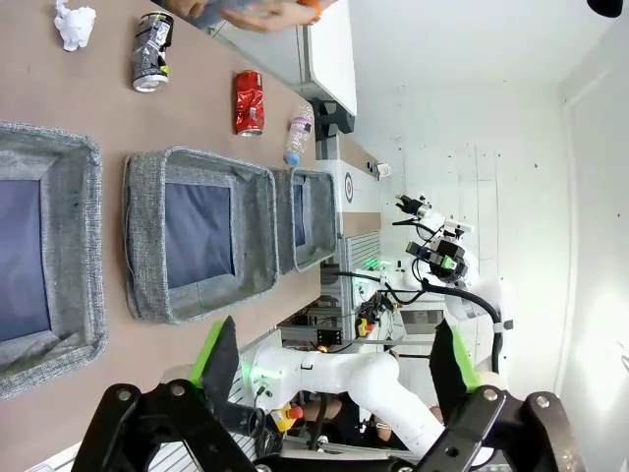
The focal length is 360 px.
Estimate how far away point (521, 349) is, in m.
3.199
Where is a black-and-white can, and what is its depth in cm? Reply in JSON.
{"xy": [153, 33], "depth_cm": 39.0}
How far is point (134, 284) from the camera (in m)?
0.408
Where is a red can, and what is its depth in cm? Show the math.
Position in the image: (248, 83)
Opposite edges: (235, 103), (263, 102)
Size in pixels = sqrt((263 - 235)^2 + (103 - 102)^2) = 28 px
Actual size ≈ 5.4 cm
Distance = focal length * actual size / size in pixels = 360 * 5.4 / 28 = 69.4 cm
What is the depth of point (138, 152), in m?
0.436
